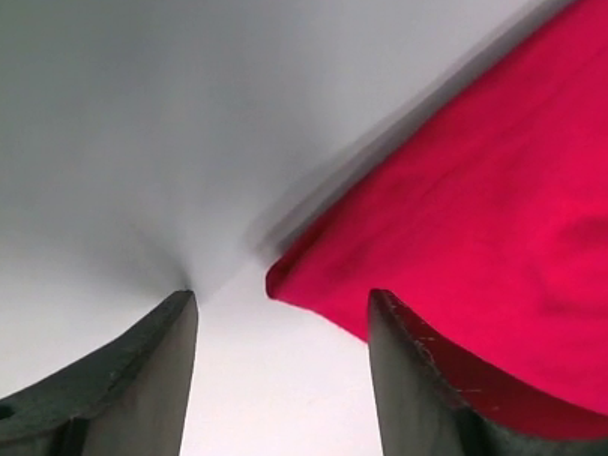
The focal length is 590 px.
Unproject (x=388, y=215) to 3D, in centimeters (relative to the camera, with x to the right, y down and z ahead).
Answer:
(2.2, -0.3, 15.5)

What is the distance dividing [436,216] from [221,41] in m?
0.076

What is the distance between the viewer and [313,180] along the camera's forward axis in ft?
0.475

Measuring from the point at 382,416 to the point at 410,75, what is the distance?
0.077 m

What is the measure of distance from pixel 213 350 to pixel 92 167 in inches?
2.64

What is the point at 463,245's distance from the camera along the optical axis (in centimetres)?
17.1

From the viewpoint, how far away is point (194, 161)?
134 mm

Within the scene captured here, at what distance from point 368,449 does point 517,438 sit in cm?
16.9

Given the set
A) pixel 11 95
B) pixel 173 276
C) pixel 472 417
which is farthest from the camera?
pixel 173 276

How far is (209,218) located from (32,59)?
0.053 m

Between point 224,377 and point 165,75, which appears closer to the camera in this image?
point 165,75

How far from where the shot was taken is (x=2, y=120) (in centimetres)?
11.9

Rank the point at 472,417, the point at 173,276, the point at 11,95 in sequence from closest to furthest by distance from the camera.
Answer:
the point at 472,417
the point at 11,95
the point at 173,276

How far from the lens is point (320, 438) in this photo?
0.204 m

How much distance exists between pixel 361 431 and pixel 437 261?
0.243ft

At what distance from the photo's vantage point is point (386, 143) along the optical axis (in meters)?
0.144

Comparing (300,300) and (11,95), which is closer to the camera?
(11,95)

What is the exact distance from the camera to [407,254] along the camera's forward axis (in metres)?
0.167

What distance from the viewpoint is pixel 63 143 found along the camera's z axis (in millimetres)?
125

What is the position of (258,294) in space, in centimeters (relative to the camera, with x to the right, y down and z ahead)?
(-1.3, 1.8, 16.2)

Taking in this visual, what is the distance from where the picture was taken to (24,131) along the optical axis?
0.121m

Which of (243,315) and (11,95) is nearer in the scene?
(11,95)

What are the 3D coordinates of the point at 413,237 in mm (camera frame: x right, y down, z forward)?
(30, 3, 163)
